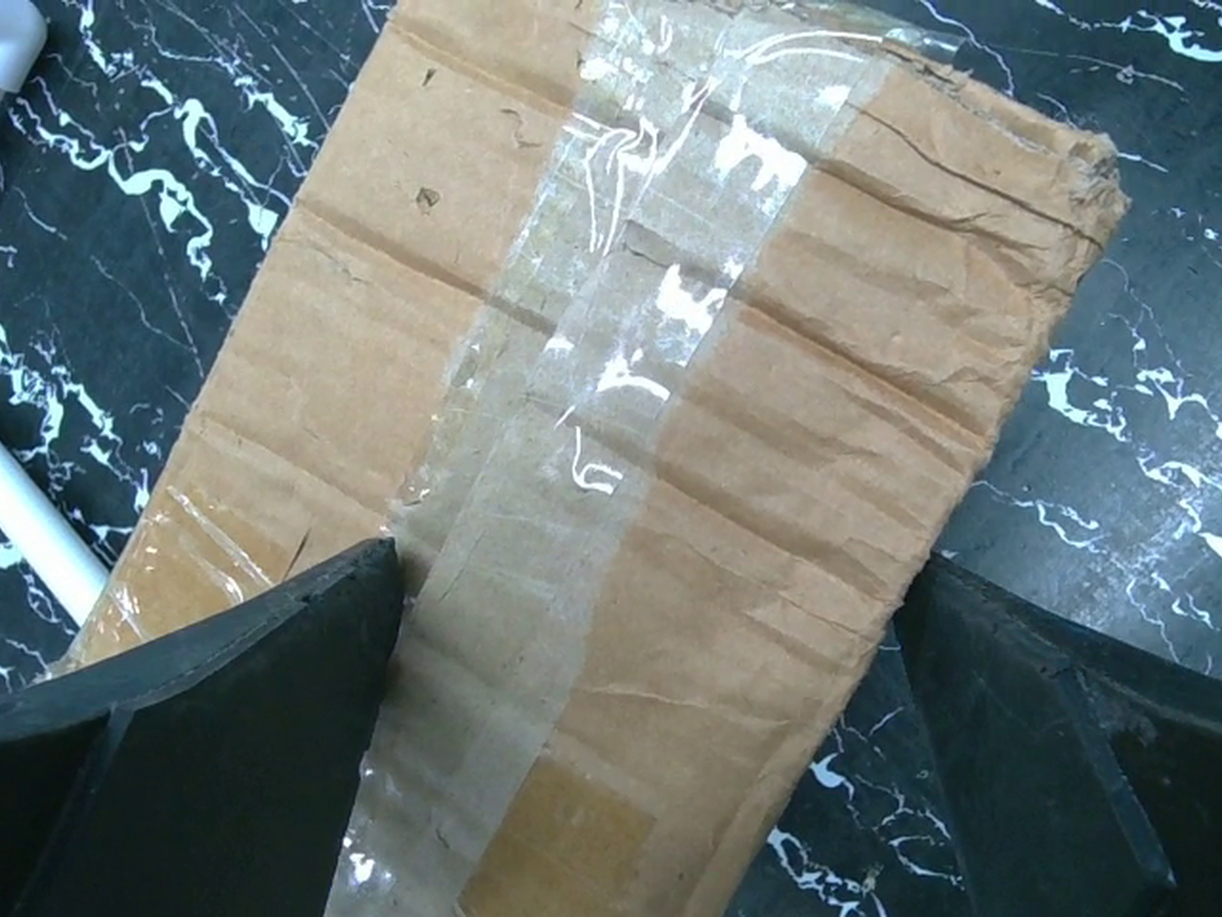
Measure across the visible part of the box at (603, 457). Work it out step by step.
Real size ≈ 12.4 cm
Edges: (261, 268), (888, 615)
Apparent size = sqrt((888 - 261)^2 + (615 - 268)^2) = 717 px
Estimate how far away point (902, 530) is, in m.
0.121
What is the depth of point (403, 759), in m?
0.135
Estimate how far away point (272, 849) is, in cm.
10.0
